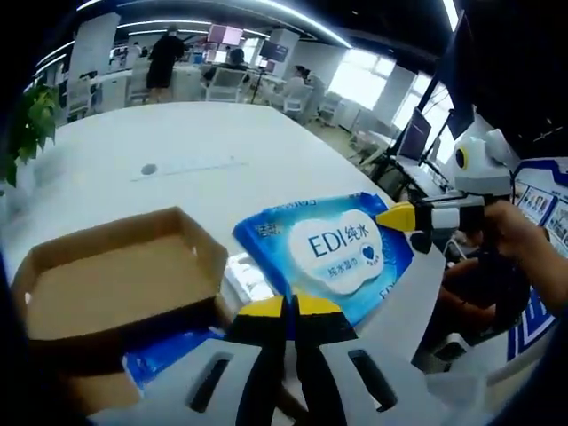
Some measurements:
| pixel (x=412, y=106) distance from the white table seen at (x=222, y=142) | 4.8 m |
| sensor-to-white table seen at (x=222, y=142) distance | 0.5 m |
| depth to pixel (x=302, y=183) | 0.5 m |
